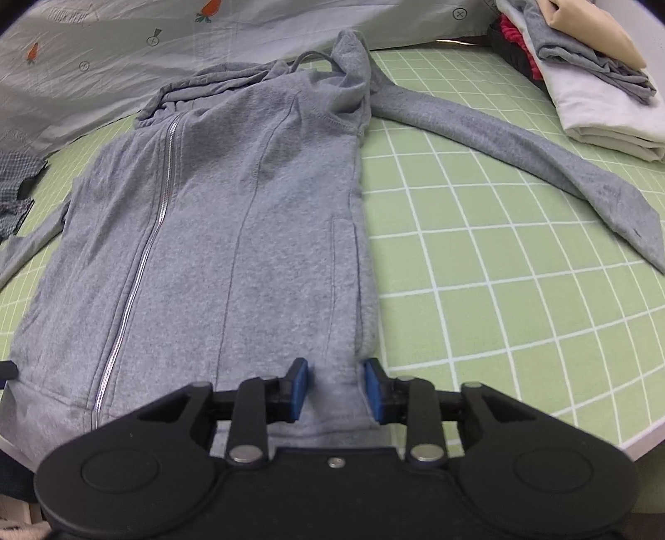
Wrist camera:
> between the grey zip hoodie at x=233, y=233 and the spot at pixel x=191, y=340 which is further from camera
grey zip hoodie at x=233, y=233
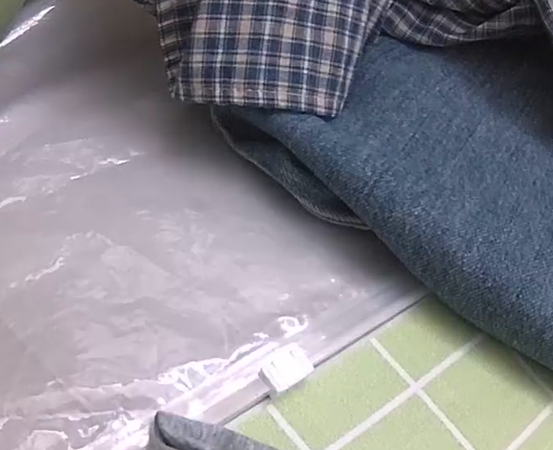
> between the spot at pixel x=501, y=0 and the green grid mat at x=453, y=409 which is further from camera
spot at pixel x=501, y=0
